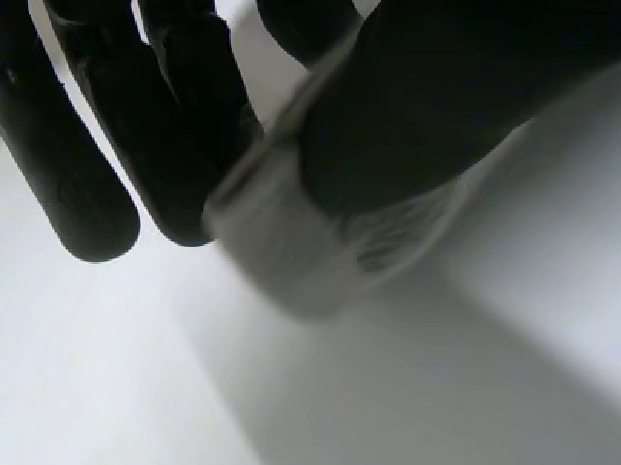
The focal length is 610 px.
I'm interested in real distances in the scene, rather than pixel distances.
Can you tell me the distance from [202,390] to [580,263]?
14.9 cm

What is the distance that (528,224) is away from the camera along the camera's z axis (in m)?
0.205

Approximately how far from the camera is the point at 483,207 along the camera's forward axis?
0.219 metres

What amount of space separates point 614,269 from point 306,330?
0.106m

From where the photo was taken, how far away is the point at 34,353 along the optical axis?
1.133 feet

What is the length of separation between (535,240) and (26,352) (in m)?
0.296

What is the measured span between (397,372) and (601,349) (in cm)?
6.1

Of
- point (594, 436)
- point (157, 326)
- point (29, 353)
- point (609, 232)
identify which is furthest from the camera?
point (29, 353)

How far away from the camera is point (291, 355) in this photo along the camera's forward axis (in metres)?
0.229

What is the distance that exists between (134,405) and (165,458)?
38mm

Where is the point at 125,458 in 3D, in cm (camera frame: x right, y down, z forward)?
(-7.9, 9.6, 24.8)

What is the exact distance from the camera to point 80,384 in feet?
0.979

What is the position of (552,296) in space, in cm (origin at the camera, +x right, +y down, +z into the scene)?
(7.2, 1.9, 18.6)

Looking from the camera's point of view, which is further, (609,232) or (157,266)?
(157,266)

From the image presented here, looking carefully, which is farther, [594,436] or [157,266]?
[157,266]

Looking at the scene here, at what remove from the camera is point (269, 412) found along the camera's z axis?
219mm

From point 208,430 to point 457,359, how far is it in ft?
0.332

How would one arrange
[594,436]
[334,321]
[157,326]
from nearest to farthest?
[594,436] < [334,321] < [157,326]

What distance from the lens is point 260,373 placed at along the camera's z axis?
0.761ft

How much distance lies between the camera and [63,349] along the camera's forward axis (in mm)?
328

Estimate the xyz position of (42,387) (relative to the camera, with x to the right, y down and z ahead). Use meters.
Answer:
(-0.148, 0.086, 0.319)

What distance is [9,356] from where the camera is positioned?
36.1 cm

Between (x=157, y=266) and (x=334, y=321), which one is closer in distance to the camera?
(x=334, y=321)
